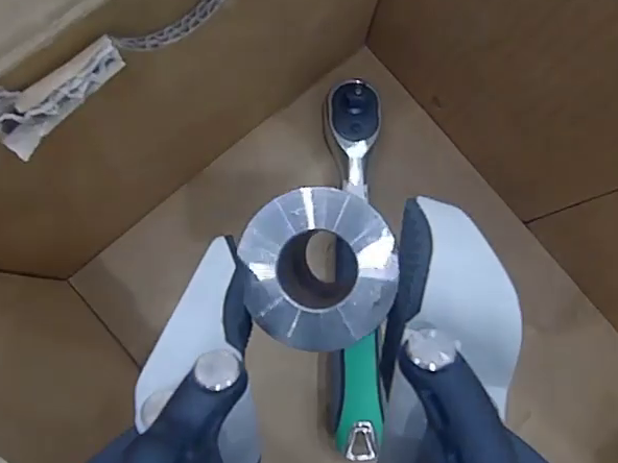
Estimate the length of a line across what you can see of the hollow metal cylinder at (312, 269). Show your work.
Real span ≈ 3.4 cm
Endpoints: (245, 280), (397, 256)
Span in the image = √((397 - 245)² + (280 - 256)²) = 154 px
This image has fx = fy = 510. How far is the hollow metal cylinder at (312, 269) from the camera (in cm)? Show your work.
Depth = focal length · real span / span in the image = 510 · 3.4 / 154 = 11.3 cm
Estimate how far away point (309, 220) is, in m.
0.117
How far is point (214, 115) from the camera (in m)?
0.242
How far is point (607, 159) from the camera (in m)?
0.223
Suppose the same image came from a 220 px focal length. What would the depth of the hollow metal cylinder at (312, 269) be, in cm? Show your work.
Depth = focal length · real span / span in the image = 220 · 3.4 / 154 = 4.9 cm
